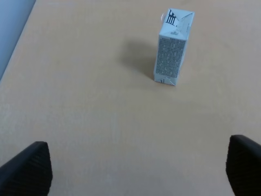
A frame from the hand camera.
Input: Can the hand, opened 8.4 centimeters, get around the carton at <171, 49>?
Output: Yes
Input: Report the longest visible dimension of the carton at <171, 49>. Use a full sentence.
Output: The maximum extent of the carton at <171, 49> is roughly 12.3 centimeters.
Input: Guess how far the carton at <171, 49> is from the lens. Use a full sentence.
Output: Judging by eye, the carton at <171, 49> is 36.9 centimeters from the camera.
